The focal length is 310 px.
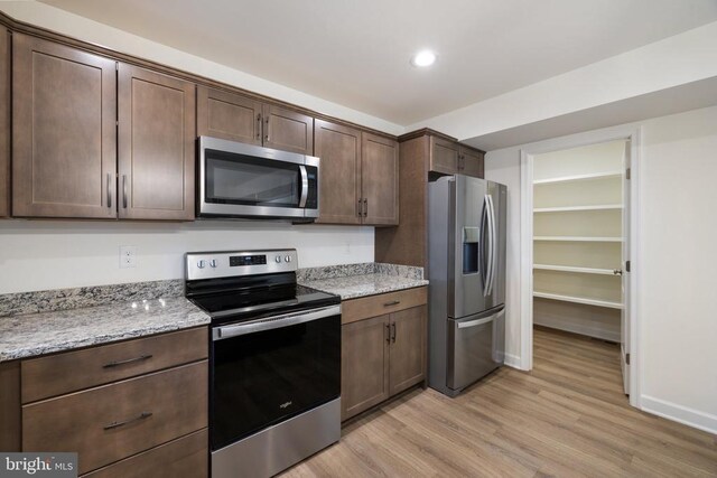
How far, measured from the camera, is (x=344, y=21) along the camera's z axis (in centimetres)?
175

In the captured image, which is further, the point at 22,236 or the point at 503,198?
the point at 503,198

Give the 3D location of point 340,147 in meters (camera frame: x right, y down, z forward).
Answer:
(-0.15, -0.73, 2.46)

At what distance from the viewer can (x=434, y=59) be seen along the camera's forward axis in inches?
83.1

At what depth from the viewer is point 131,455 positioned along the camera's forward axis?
132cm

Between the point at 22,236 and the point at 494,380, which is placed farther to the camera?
the point at 494,380

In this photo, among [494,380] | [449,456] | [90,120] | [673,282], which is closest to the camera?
[90,120]

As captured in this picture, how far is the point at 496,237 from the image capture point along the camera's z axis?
9.44 feet

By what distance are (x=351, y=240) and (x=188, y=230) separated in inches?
55.3

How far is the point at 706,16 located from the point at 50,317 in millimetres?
3715

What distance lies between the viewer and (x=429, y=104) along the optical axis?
285 cm

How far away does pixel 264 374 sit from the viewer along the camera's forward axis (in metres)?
1.67

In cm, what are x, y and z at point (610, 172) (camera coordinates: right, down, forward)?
(286, -75, 354)

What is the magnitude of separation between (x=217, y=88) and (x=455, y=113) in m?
2.11

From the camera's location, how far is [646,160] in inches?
93.3

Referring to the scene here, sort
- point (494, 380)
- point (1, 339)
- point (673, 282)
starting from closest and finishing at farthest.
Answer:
point (1, 339), point (673, 282), point (494, 380)

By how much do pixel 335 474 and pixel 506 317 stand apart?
224 cm

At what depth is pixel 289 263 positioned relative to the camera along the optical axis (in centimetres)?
236

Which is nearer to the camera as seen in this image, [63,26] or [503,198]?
[63,26]

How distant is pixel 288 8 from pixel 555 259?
14.2ft

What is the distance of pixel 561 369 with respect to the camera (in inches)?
121

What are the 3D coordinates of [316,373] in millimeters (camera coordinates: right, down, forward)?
(-258, 827, 1915)

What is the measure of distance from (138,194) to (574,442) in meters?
3.01
